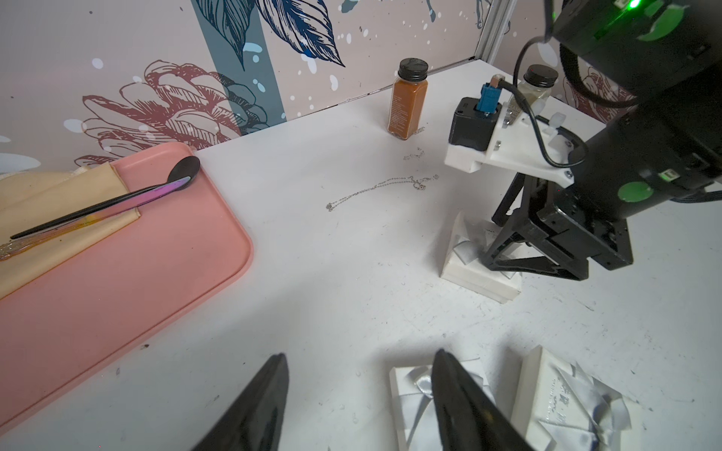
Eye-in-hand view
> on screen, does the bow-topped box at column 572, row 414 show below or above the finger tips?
Below
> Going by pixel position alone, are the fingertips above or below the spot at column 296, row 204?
Below
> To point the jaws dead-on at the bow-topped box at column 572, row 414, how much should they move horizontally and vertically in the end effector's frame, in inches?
Right 6.2 inches and down 4.6 inches
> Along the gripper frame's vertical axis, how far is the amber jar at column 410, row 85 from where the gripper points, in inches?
Up 3.4 inches
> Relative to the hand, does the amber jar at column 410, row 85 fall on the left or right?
Right
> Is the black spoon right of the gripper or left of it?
Left
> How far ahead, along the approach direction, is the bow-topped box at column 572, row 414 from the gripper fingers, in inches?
1.7 inches
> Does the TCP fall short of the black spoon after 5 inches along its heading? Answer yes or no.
Yes
